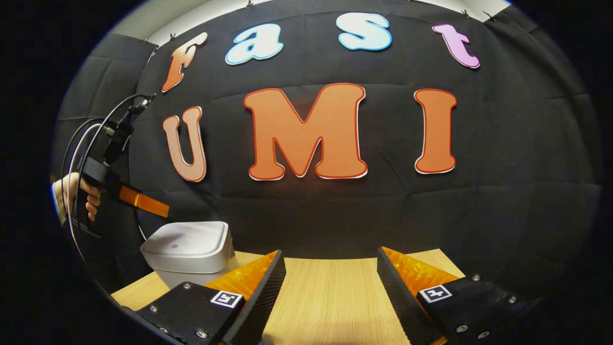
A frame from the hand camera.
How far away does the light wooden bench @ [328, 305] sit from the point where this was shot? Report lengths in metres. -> Depth: 0.447 m.
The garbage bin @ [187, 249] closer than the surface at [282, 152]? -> Yes.
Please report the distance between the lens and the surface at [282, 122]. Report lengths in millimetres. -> It's roughly 576 mm from the lens.
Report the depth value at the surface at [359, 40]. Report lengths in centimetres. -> Roughly 50.5 cm.
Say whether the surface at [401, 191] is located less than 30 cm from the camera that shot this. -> No.
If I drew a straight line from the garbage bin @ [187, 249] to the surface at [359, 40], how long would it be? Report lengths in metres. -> Around 0.879 m, point to point.
